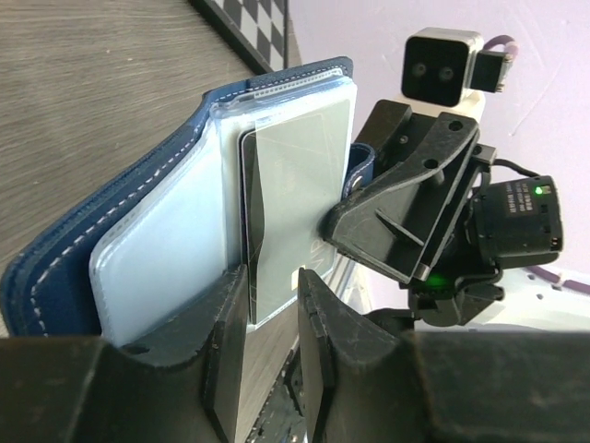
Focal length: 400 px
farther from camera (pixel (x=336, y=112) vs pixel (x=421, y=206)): Pixel (x=421, y=206)
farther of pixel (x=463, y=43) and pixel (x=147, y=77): Pixel (x=147, y=77)
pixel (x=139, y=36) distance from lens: 32.6 cm
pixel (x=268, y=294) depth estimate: 16.1 cm
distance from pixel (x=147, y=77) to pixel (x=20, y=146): 13.6 cm
